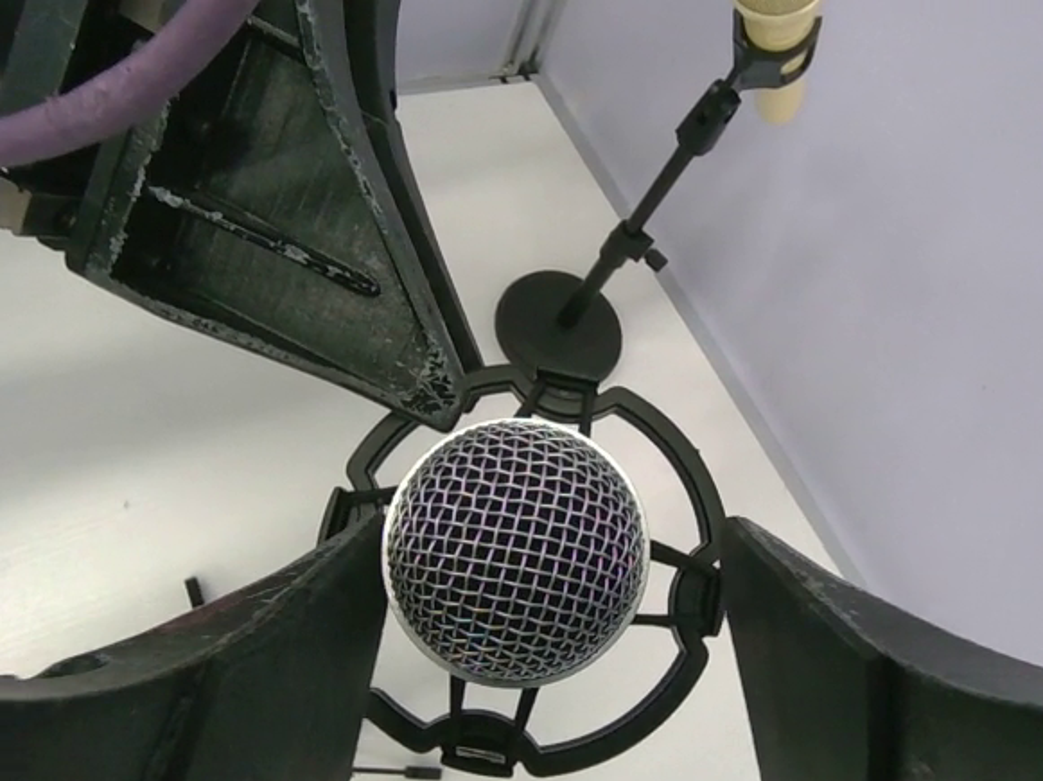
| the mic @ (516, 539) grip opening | 2.0 inches. |
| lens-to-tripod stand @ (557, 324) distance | 23.6 inches. |
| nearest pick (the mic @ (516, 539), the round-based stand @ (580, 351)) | The mic. |
